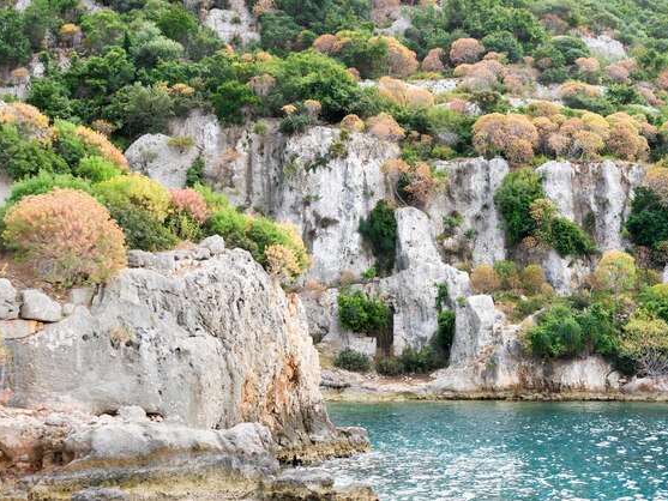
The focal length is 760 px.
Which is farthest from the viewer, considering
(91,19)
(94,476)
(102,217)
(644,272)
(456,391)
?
(91,19)

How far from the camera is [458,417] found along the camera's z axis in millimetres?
38953

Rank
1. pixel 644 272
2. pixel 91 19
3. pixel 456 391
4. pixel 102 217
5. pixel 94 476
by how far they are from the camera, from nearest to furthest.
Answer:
1. pixel 94 476
2. pixel 102 217
3. pixel 456 391
4. pixel 644 272
5. pixel 91 19

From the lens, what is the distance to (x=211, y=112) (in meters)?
67.1

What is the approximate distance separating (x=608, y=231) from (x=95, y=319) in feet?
166

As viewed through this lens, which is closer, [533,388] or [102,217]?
[102,217]

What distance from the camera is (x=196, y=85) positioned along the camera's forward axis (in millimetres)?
68096

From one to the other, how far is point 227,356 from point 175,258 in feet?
12.5

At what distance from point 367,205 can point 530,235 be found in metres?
13.4

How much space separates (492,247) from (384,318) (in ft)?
38.6

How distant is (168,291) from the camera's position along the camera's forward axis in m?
23.8

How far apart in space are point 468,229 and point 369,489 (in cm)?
4639

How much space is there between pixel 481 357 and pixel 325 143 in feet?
74.9

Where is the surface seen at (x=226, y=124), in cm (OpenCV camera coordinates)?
(-952, -1116, 6685)

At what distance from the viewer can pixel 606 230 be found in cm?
6268

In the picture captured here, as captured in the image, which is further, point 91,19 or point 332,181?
point 91,19

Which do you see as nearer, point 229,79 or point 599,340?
point 599,340

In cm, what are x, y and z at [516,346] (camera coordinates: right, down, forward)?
(1234, 653, 5137)

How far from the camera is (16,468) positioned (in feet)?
53.9

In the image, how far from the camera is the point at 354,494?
18048mm

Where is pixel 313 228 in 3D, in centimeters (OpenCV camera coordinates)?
(-166, -180, 6156)

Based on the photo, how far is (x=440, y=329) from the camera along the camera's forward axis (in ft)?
185

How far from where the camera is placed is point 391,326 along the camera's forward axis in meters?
58.0
